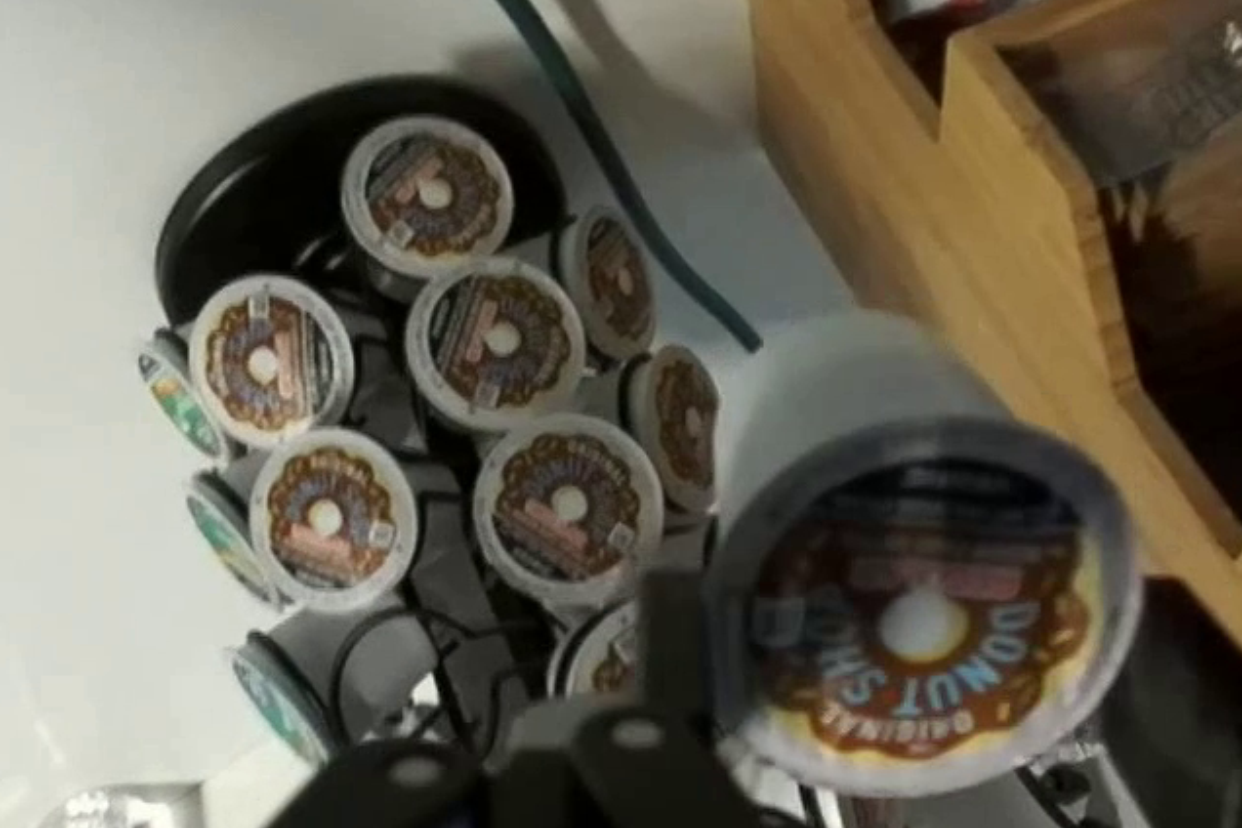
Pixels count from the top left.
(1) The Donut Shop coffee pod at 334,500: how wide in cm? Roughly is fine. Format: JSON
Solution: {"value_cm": 5}
